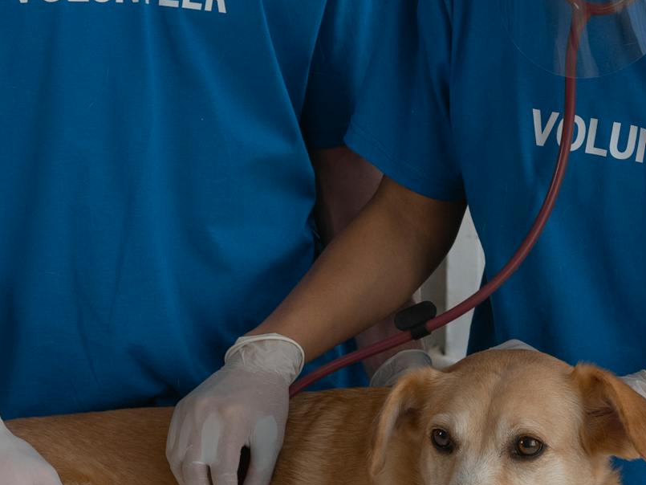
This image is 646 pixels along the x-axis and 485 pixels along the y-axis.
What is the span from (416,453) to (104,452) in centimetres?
43

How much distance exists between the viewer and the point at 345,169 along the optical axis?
2.00 metres

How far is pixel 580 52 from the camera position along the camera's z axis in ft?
4.83

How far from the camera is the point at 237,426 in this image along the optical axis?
164 centimetres

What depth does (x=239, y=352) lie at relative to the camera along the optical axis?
1.73 m

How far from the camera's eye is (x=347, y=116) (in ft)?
6.37

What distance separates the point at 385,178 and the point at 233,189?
0.21m

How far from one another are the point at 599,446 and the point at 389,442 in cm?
27

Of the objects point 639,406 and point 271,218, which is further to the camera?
point 271,218

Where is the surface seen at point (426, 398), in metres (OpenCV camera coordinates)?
(0.13, 0.20, 1.64)

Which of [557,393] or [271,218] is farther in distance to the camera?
[271,218]

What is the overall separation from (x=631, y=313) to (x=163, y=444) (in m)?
0.66

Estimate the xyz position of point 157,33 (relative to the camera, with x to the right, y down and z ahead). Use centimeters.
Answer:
(-22, -28, 177)

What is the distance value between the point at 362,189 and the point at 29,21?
56cm

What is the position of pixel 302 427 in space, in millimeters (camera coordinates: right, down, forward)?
(-30, 265, 1857)

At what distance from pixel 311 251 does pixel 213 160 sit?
224 millimetres

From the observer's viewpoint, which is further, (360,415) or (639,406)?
(360,415)

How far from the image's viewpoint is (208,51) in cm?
179

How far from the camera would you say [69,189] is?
70.4 inches

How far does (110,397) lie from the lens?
1.91 meters

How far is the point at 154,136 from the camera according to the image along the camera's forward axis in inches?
69.8
